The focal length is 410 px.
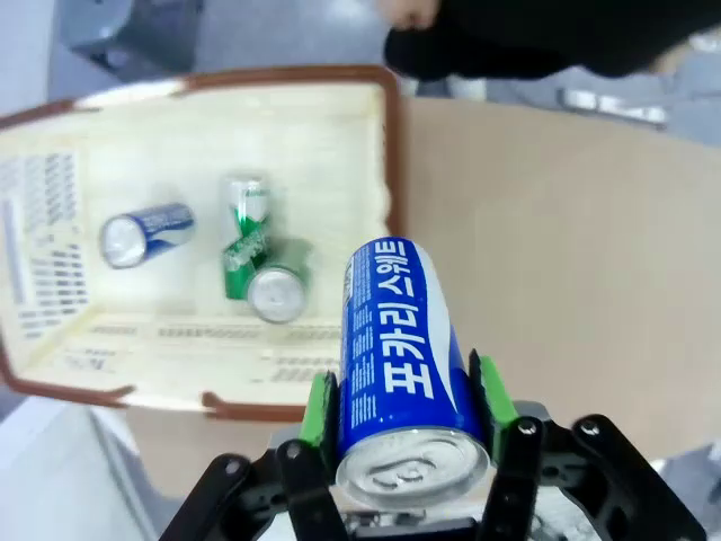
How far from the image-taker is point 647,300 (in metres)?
0.501

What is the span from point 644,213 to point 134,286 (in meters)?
0.687

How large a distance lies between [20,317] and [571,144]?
2.142ft

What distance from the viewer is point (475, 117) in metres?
0.427

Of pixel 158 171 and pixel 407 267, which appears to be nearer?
pixel 407 267

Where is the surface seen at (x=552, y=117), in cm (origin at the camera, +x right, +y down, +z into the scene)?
(22.5, -20.9, 42.9)

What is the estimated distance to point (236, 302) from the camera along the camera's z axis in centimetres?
47.4

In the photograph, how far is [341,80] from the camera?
233mm

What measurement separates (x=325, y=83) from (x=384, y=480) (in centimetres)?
22.4

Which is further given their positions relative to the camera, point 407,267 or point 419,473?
point 407,267

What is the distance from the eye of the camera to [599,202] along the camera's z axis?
1.506ft

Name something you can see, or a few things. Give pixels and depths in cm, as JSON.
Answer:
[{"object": "basket", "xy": [388, 170], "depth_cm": 24.9}, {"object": "blue-and-white drink can", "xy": [399, 337], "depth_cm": 13.1}]

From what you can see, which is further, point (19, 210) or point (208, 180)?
point (208, 180)

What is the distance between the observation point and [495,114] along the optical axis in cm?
42.6

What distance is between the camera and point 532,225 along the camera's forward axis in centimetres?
46.5

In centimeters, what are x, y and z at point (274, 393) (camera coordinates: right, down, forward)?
(-7.4, 8.3, 31.4)

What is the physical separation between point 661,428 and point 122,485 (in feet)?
7.567

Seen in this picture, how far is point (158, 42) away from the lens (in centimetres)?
91.9
